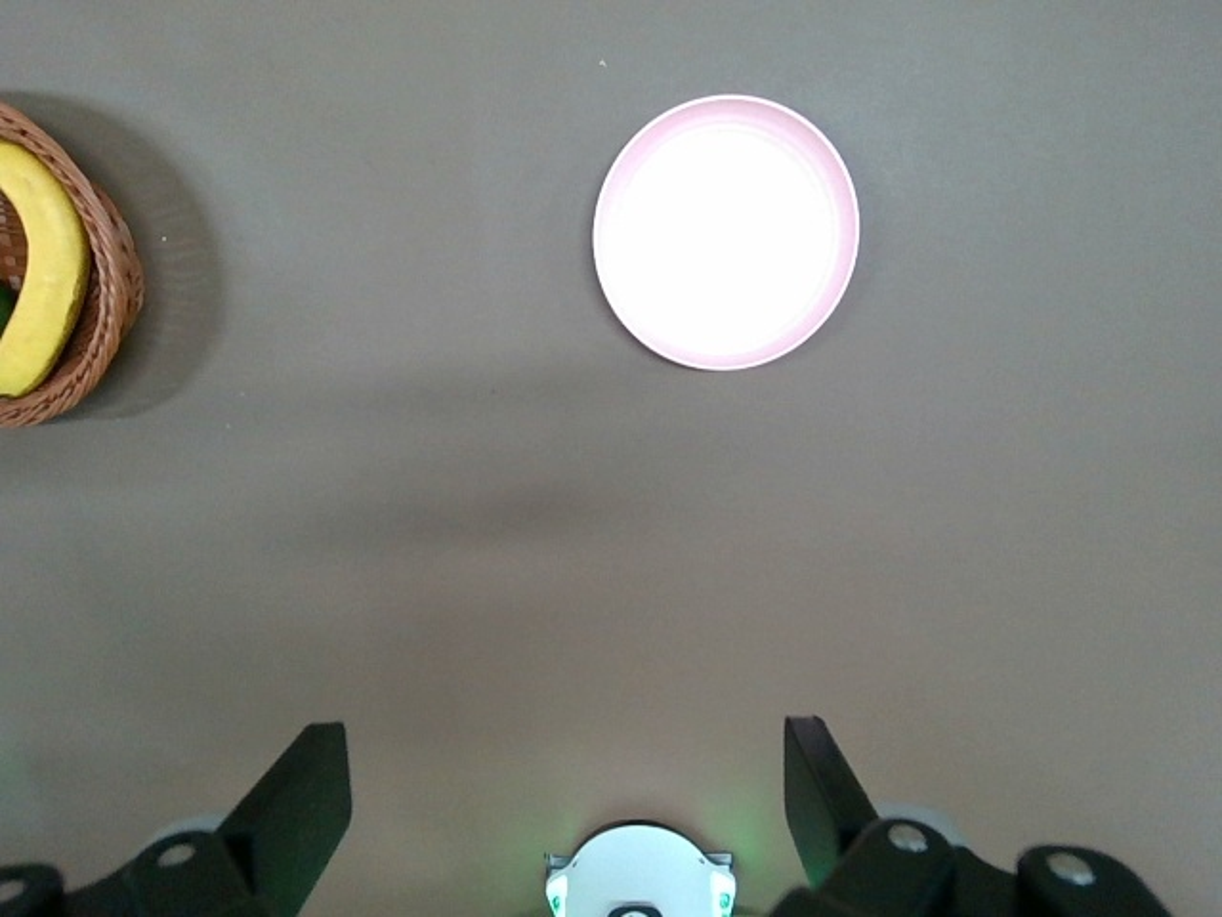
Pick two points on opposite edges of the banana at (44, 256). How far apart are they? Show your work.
True span ≈ 15.1 cm
Opposite edges: (44, 167), (44, 377)
Apparent span = 377 - 167 = 210 px
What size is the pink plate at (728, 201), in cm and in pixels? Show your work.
True span ≈ 19.7 cm
Opposite edges: (726, 96), (726, 369)
Apparent span = 369 - 96 = 273 px
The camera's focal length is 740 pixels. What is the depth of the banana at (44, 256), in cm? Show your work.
Distance from the camera = focal length * true span / apparent span = 740 * 15.1 / 210 = 53.2 cm
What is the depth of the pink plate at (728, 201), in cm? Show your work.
Distance from the camera = focal length * true span / apparent span = 740 * 19.7 / 273 = 53.4 cm
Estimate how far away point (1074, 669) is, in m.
0.649
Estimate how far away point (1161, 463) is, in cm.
59.7
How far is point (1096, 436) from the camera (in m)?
0.594
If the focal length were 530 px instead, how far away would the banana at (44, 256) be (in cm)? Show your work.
Distance from the camera = focal length * true span / apparent span = 530 * 15.1 / 210 = 38.1 cm
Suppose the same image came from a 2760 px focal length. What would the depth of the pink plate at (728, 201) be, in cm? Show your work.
Distance from the camera = focal length * true span / apparent span = 2760 * 19.7 / 273 = 199.2 cm
